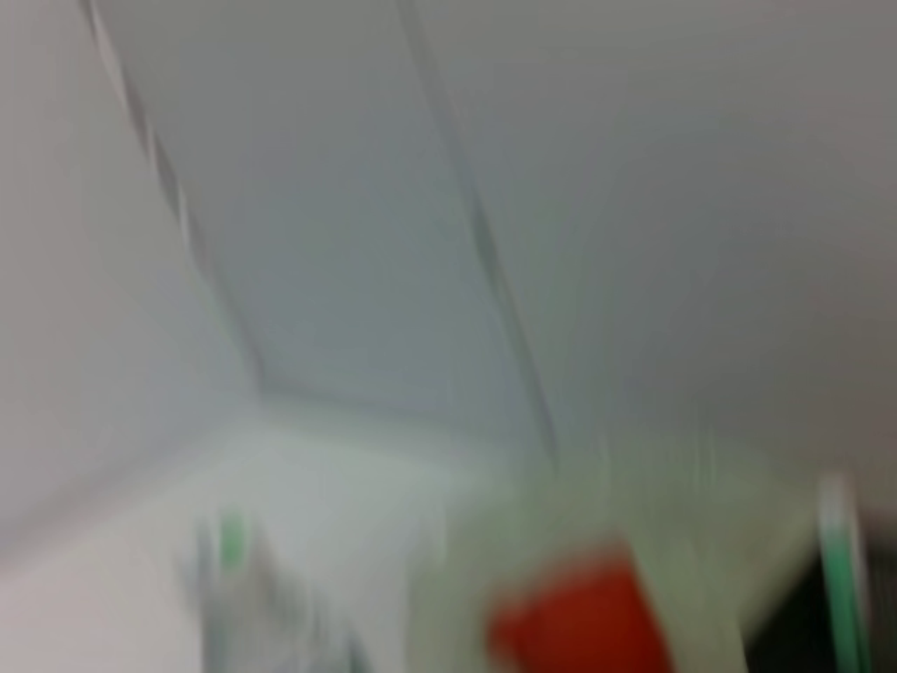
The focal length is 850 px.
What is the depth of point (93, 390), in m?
0.799
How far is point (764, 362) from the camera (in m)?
0.428
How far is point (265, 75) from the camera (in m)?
0.624
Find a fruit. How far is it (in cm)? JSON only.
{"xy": [582, 633], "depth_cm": 37.9}
